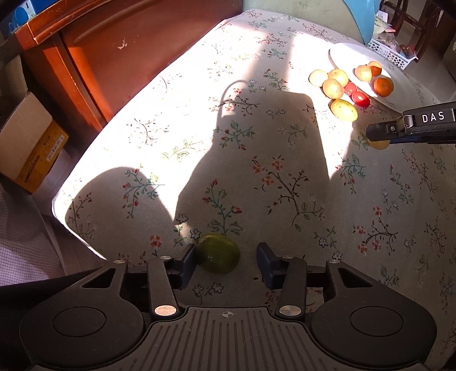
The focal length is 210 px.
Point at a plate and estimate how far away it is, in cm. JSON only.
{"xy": [347, 56], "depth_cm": 29.3}
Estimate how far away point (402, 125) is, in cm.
13.7
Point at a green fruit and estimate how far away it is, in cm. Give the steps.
Pixel: (217, 254)
Edge pixels: (197, 245), (237, 263)
Size in the image = sqrt((237 - 197)**2 + (263 - 245)**2) = 44 px
Real size ~ 3.1 cm
Distance = focal length * real size / size in the image = 210 * 3.1 / 44 = 14.8 cm
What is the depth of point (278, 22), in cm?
34.7
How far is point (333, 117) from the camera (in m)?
0.23
